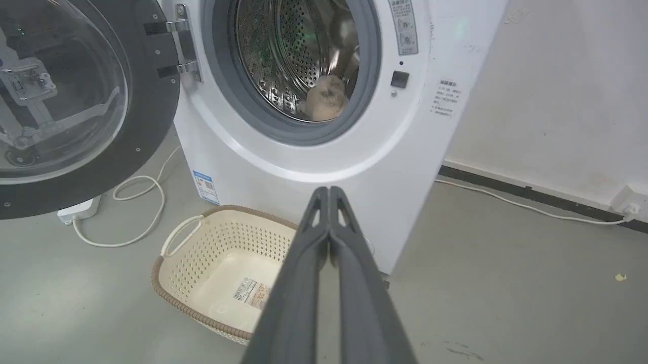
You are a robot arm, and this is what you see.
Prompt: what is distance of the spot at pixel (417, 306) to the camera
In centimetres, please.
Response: 59.1 centimetres.

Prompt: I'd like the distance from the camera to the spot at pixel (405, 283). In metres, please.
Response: 0.634 metres.

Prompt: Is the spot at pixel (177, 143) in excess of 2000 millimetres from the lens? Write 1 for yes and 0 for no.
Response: 0

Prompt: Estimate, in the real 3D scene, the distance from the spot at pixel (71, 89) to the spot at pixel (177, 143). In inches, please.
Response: 31.1 inches.

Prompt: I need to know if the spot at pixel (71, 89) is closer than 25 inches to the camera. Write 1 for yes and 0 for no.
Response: 1

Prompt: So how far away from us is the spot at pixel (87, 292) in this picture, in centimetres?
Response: 56.2 centimetres.

